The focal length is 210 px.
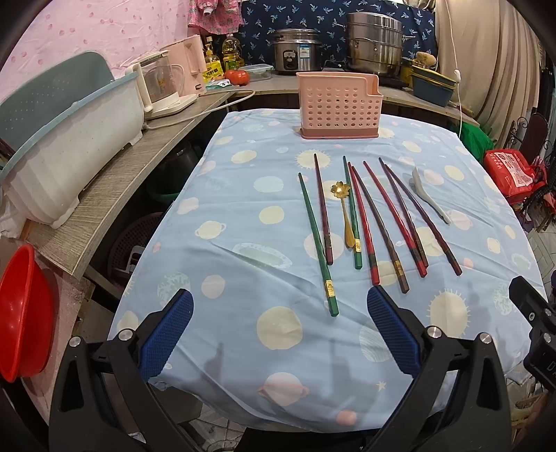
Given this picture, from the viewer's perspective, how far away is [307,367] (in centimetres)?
16.7

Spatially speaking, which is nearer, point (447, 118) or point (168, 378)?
point (168, 378)

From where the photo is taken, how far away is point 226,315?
0.686ft

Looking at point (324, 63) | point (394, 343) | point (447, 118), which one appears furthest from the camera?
point (324, 63)

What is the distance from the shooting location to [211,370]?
0.17 meters

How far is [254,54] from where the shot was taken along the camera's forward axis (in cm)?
103.0

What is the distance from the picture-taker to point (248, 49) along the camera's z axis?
1.00m

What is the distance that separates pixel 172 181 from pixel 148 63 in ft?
1.35

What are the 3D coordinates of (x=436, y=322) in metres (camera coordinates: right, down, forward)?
(0.175, 0.107, 0.170)

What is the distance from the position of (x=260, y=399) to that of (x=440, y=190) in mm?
411

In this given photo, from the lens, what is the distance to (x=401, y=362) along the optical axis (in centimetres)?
6.4

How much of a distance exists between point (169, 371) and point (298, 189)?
0.30 meters

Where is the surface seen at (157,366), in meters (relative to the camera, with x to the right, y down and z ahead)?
(-0.050, 0.058, 0.063)

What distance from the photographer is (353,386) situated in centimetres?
14.7

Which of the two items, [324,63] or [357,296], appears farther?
[324,63]

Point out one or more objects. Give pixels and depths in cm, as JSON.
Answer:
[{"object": "gold spoon", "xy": [345, 222], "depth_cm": 27.8}, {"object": "counter", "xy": [226, 278], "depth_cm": 23.9}]

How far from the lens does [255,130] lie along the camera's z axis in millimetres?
501

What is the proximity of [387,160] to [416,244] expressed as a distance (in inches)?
7.97
